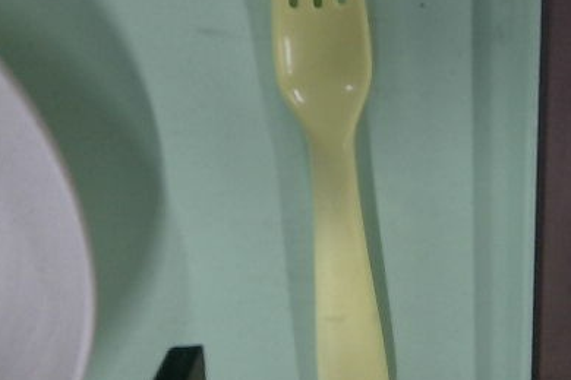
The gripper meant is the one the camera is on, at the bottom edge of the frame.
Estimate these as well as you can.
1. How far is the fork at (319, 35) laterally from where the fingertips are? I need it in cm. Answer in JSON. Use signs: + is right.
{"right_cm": -1.8}
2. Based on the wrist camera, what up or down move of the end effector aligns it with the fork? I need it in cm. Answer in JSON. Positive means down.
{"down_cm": -7.8}
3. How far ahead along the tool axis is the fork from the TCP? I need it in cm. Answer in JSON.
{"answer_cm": 2.5}
